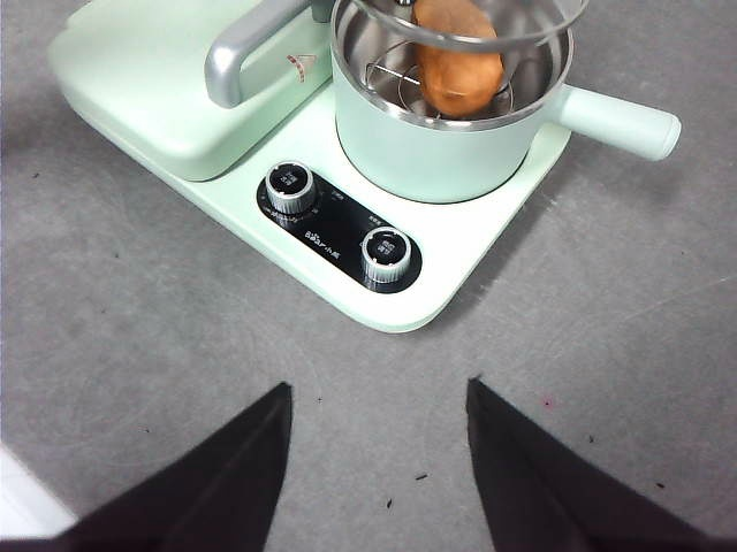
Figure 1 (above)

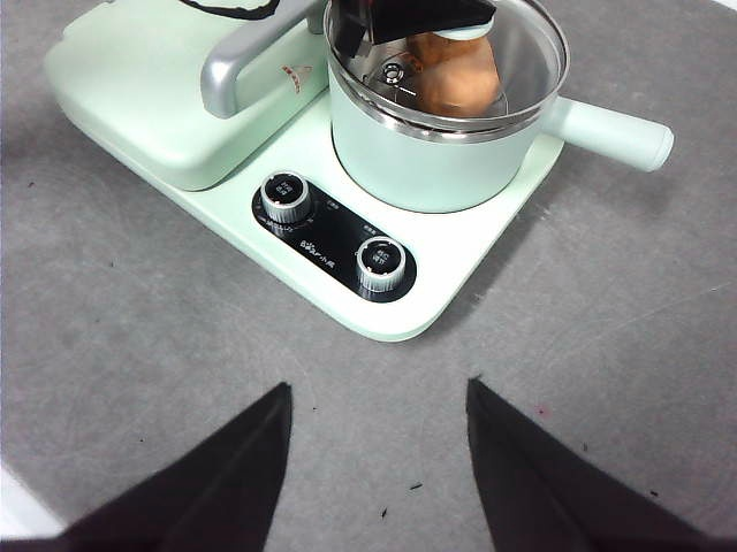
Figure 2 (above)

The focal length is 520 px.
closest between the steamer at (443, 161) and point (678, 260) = steamer at (443, 161)
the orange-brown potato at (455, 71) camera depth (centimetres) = 33.8
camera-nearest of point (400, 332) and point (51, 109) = point (400, 332)
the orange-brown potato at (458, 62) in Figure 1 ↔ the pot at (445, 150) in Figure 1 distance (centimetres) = 6.3
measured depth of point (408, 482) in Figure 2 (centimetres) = 35.4
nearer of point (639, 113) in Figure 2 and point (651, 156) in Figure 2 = point (651, 156) in Figure 2
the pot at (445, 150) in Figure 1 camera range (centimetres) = 32.0
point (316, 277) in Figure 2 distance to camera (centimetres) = 35.6
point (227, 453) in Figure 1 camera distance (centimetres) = 8.7
